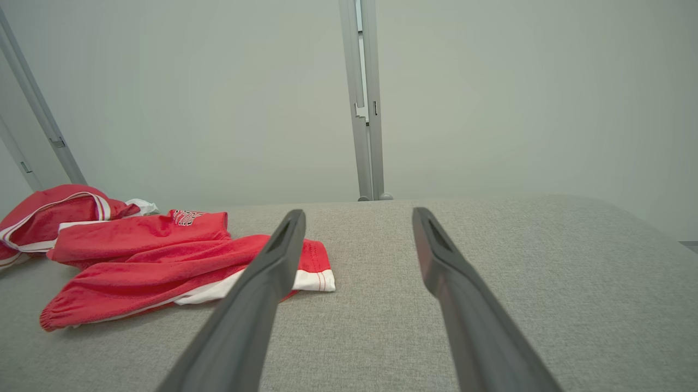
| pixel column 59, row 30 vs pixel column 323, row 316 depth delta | 444 mm |
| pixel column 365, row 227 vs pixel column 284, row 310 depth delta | 127 mm |
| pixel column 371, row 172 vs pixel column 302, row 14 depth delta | 149 mm |
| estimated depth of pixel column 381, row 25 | 611 mm |
